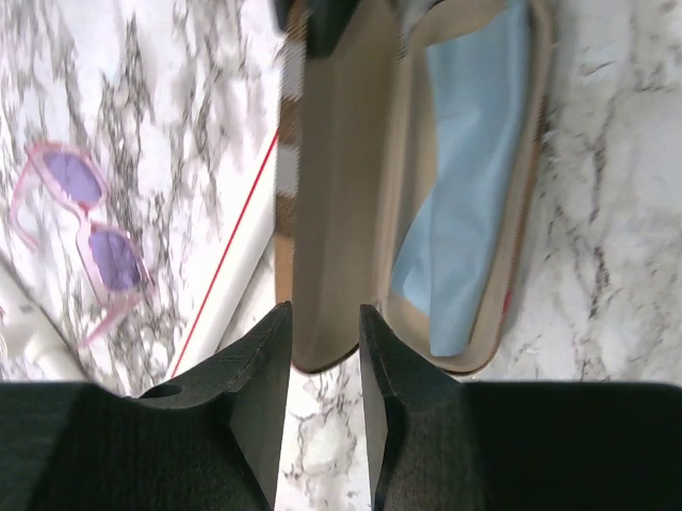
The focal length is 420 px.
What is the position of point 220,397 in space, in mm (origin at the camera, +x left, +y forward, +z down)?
(21, 69, 23)

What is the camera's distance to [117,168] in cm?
32.9

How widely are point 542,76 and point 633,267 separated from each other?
0.083 m

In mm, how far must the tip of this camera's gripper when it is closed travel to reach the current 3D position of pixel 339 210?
47

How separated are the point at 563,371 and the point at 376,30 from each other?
16.5cm

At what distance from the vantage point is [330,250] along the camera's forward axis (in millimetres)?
175

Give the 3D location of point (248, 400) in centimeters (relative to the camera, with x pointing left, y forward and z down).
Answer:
(1.8, 7.7, 2.6)

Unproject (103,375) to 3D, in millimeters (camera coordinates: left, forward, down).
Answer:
(238, 408, 113)

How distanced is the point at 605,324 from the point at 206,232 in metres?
0.240

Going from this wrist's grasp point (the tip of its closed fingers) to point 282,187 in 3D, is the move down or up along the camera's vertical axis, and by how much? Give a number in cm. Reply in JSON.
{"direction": "up", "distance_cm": 4.5}

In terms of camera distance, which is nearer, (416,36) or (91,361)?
(416,36)

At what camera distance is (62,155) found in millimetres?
324

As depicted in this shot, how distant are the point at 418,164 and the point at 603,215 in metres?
0.079

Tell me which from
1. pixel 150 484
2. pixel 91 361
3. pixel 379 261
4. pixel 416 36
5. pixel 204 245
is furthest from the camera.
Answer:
pixel 91 361

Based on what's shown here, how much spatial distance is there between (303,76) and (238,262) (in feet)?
0.435

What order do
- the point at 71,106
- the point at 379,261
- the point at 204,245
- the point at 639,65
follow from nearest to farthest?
1. the point at 639,65
2. the point at 379,261
3. the point at 204,245
4. the point at 71,106

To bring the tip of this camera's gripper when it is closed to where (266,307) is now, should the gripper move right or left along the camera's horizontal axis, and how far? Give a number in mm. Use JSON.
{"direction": "left", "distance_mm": 44}

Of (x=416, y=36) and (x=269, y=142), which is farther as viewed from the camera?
(x=269, y=142)

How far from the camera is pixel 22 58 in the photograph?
1.217ft

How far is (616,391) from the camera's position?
3.3 centimetres

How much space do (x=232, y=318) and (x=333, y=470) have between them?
121 mm

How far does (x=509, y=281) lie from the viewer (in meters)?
0.182

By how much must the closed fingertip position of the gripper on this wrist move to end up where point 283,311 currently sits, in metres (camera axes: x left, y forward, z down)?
(0.013, -0.014, -0.002)

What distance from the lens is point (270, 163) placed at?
0.699 ft

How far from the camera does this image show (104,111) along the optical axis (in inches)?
12.71

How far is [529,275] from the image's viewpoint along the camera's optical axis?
185 mm
